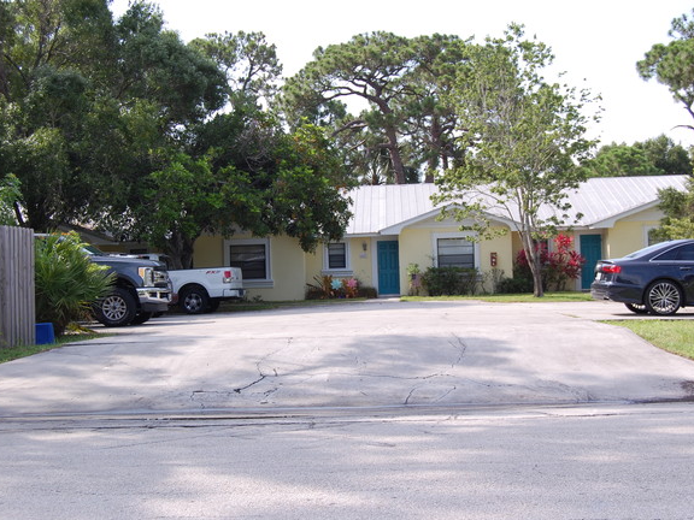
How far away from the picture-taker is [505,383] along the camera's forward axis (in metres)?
8.91

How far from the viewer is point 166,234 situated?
2316cm

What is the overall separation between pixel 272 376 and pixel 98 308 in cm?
786

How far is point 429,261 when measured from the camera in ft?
92.2

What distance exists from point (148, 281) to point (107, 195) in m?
7.05

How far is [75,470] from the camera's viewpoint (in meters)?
5.61

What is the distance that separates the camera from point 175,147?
2458 centimetres

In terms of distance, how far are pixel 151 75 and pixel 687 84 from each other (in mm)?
24884

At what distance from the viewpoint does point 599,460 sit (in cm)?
556

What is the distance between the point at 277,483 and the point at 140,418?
3.32 m

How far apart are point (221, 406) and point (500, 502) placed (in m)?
4.52

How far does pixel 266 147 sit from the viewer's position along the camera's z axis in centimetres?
2511

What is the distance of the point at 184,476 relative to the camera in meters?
5.37

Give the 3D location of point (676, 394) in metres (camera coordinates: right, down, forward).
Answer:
(3.72, 1.52, 8.38)

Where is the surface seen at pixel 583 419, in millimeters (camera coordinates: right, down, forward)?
(2316, 1562, 7250)

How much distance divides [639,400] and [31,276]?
31.1 feet

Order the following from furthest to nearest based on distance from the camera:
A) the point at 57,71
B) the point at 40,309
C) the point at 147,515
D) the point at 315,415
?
the point at 57,71 > the point at 40,309 > the point at 315,415 > the point at 147,515

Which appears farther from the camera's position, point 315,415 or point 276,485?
point 315,415

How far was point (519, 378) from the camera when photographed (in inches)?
357

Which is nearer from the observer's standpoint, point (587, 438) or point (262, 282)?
point (587, 438)

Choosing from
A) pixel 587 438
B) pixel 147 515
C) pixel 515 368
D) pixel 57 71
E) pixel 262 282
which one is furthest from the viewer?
pixel 262 282

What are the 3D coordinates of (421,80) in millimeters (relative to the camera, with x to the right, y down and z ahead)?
(3842, -9346, 38335)
